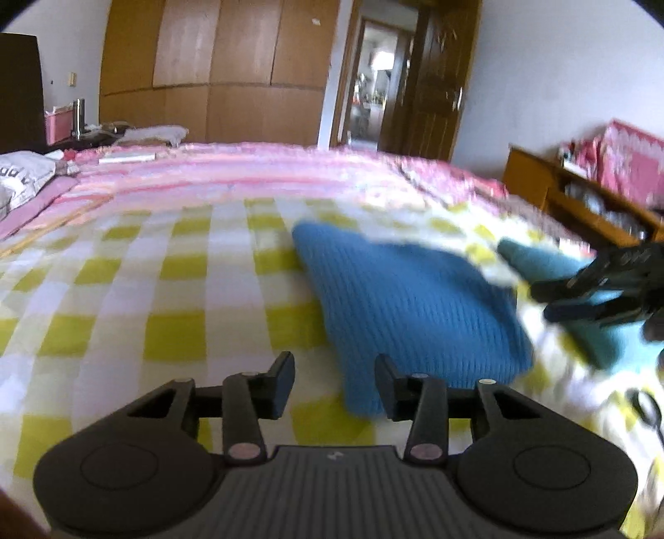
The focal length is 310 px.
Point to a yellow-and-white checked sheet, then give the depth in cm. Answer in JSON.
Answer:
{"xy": [137, 299], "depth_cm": 26.4}

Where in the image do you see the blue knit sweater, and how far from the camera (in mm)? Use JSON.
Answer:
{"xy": [411, 303], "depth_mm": 236}

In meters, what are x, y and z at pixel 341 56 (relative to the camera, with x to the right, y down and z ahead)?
(0.068, -1.921, 2.015)

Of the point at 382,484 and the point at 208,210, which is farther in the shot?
the point at 208,210

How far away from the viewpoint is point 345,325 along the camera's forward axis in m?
0.230

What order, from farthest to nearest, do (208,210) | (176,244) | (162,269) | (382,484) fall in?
(208,210) > (176,244) > (162,269) > (382,484)

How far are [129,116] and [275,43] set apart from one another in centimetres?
109.4

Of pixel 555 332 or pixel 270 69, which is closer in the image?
pixel 555 332

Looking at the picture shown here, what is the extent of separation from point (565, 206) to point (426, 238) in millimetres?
1177

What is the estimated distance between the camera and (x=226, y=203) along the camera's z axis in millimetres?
510

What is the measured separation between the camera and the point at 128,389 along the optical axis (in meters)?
0.182

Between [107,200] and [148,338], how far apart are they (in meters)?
0.487

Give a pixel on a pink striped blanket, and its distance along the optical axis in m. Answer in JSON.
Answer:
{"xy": [249, 170], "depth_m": 0.729}

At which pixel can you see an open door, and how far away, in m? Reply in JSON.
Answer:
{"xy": [437, 86], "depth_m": 2.130}

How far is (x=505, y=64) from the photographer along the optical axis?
153.9cm

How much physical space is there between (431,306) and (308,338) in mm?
105

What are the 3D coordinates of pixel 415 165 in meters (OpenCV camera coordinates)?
(0.331, -0.505, 1.158)

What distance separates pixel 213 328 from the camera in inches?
9.93

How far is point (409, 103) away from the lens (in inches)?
102.44

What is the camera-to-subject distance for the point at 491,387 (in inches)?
3.39

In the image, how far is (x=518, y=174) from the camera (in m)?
1.379
